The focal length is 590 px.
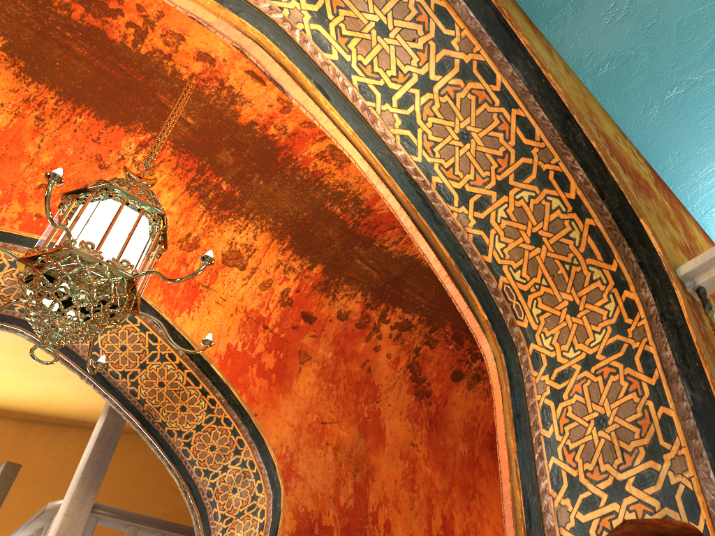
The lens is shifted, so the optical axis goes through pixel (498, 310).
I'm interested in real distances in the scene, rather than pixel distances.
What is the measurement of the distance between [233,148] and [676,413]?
385 centimetres

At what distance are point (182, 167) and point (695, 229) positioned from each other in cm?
382

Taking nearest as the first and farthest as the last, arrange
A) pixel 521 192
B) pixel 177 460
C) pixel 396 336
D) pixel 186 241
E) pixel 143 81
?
pixel 521 192
pixel 143 81
pixel 186 241
pixel 177 460
pixel 396 336

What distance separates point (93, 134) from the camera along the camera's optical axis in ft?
13.5

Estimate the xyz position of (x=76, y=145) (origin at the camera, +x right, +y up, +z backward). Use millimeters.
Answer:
(-2933, 1133, -4081)

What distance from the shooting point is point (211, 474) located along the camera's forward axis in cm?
481

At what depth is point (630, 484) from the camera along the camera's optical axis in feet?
8.26

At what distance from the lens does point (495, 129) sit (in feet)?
10.5

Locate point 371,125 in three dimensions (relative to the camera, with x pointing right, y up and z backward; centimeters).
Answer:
(-75, 105, -336)

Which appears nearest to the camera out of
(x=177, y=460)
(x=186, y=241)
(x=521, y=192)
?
(x=521, y=192)

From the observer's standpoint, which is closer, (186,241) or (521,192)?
(521,192)

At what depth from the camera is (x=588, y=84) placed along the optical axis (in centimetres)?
361

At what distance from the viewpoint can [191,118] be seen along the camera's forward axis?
14.2 feet

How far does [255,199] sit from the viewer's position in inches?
189

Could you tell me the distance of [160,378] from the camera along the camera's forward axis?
15.3 ft

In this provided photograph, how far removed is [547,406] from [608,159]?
1.31 meters

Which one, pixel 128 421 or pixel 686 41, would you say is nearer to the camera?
pixel 686 41

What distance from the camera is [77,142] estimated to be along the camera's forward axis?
4.08 m

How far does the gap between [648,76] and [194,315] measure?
3620 mm

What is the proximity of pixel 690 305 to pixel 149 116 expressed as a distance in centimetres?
396

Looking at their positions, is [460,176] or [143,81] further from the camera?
[143,81]

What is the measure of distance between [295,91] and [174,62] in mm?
1390

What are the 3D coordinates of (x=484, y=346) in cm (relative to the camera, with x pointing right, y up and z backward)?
(-10, -21, -353)
